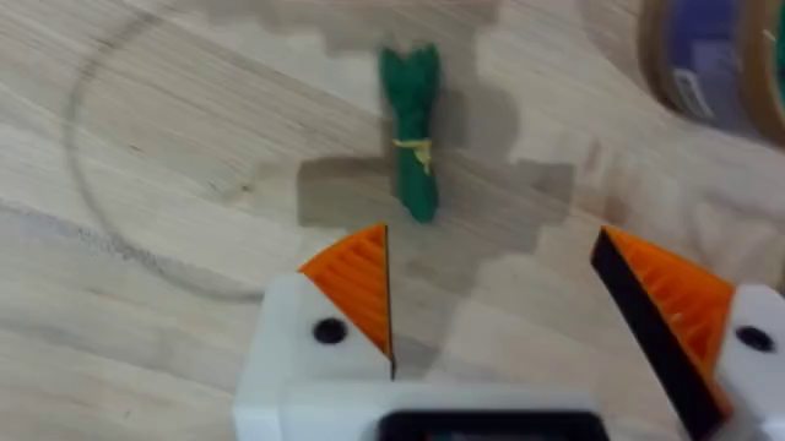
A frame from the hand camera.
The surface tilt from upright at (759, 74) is 2 deg.
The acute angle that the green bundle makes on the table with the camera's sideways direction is 90 deg.
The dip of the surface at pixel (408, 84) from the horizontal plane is 25 deg.
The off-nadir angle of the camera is 19 deg.
